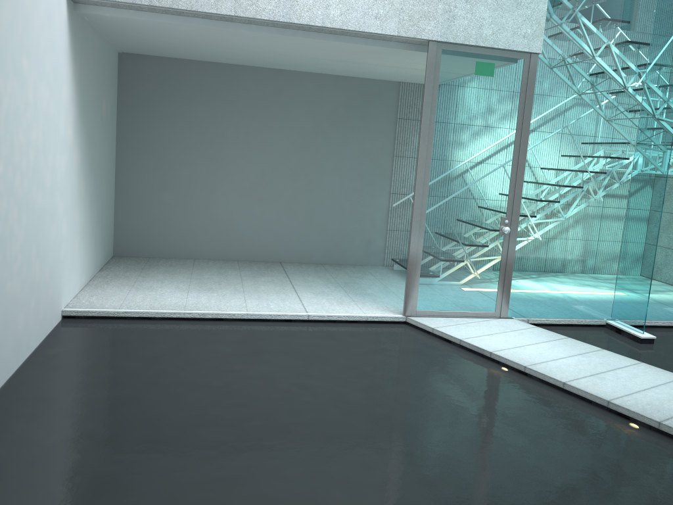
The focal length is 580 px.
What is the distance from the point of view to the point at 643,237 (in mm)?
4517

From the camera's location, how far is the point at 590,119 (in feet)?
14.9

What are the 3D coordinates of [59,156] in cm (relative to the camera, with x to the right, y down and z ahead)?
(-176, -48, 370)

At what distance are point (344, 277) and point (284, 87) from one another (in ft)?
6.70

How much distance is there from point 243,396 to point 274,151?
353 cm

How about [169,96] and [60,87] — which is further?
[169,96]

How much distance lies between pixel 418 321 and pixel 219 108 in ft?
9.98

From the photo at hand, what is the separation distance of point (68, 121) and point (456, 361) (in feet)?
9.80

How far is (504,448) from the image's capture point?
261cm

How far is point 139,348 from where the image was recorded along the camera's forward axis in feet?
11.5

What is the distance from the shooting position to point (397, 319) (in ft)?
14.5

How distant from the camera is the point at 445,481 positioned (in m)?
2.30

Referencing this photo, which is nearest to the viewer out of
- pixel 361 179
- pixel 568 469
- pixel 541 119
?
pixel 568 469

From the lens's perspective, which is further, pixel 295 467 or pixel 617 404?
pixel 617 404

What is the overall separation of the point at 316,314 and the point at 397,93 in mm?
2937

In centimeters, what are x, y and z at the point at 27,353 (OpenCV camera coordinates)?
(-172, 67, 324)

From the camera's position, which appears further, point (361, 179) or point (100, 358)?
point (361, 179)

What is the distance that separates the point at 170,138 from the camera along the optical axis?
5829 mm

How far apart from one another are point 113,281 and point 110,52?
2.07m

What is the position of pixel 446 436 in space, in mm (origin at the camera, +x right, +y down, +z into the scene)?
(506, 940, 2678)

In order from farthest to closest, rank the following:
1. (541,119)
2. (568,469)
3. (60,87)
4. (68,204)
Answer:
(541,119)
(68,204)
(60,87)
(568,469)

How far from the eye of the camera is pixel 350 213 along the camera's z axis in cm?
631

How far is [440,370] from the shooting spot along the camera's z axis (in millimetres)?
3528
